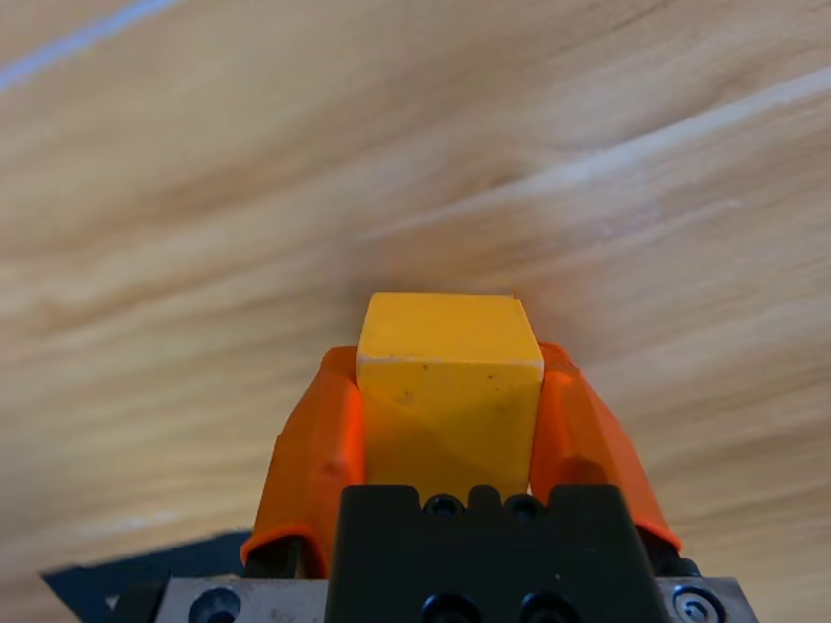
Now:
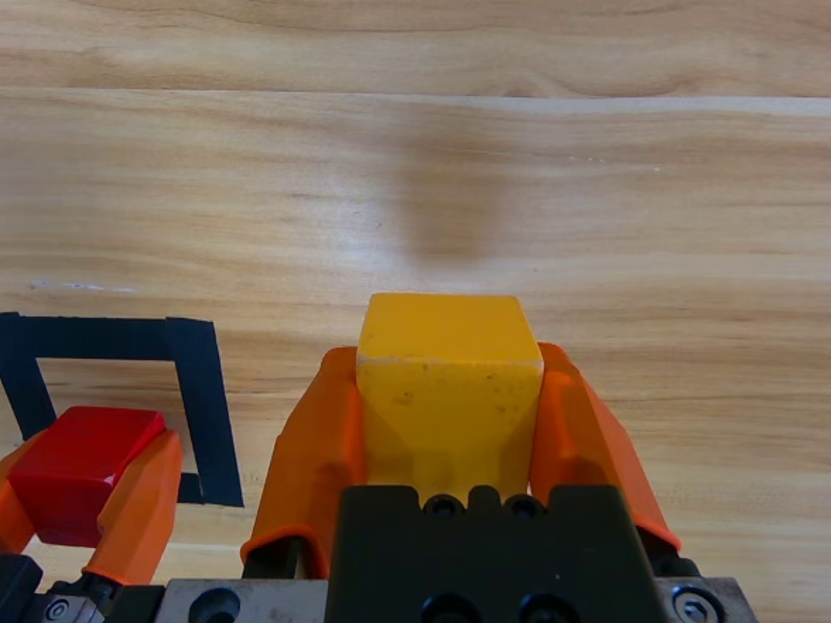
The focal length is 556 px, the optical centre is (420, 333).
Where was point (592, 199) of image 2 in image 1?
[656, 270]
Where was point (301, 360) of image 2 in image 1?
hidden
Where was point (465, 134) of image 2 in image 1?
[459, 250]
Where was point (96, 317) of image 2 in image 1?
[146, 550]
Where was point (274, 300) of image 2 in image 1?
hidden
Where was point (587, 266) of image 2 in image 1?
[679, 351]
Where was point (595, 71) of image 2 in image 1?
[599, 115]
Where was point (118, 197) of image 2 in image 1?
[119, 432]
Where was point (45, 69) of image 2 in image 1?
[8, 334]
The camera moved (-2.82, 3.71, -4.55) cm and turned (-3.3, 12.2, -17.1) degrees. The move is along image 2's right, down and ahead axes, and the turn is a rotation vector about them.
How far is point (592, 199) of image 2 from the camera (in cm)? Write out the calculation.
Match in image 1: (656, 270)
Lens distortion: small
With the camera's turn undone = (656, 270) rotated by (3.3, -12.2, 17.1) degrees = (540, 294)
Parallax in y = 294 − 199 = 95 px
Pixels from centre = 294 − 333 = -39 px
Depth = (focal length × move down − pixels from centre × move ahead) / parallax = (556 × 3.71 − (-39) × (-4.55)) / 95 = (2062.76 − 177.45) / 95 = 1885.31 / 95 = 19.8 cm
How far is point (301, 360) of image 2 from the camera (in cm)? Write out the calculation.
Match in image 1: hidden, so can't triangulate
Depth ≈ 23.3 cm
